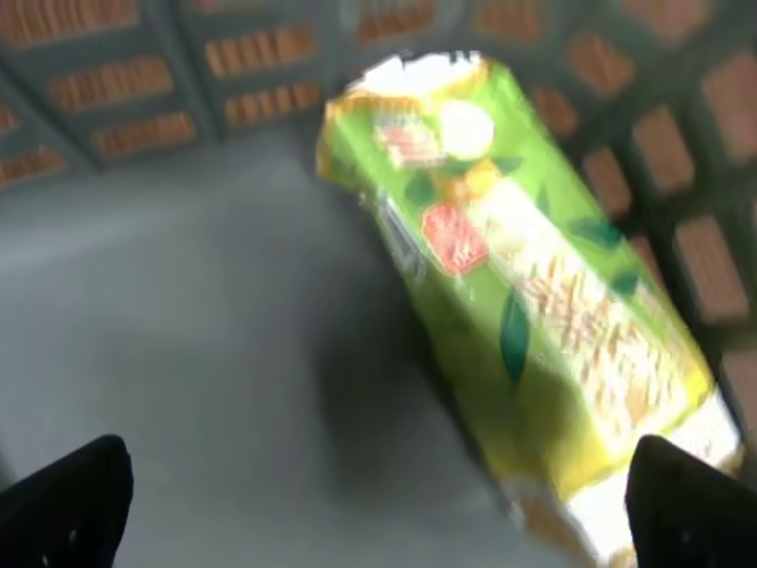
Operator: How far across, left or right, is the green packet from the jaws? A rough figure will do.
Robot: right 4 cm
Operator: In camera terms, does the TCP go up or down to point at the green packet?
Robot: up
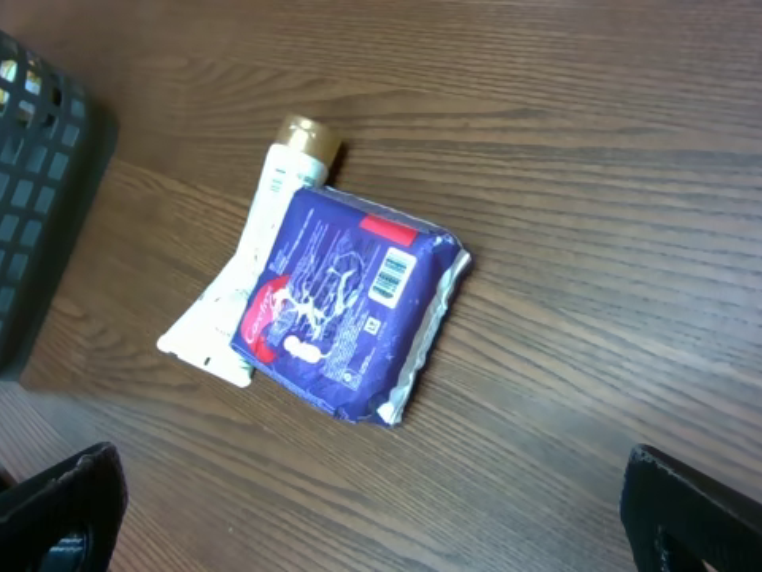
Operator: How far across, left or right, is the white barcode near (x=388, y=274) from the jaws? A rough figure will do.
Robot: right 1 cm
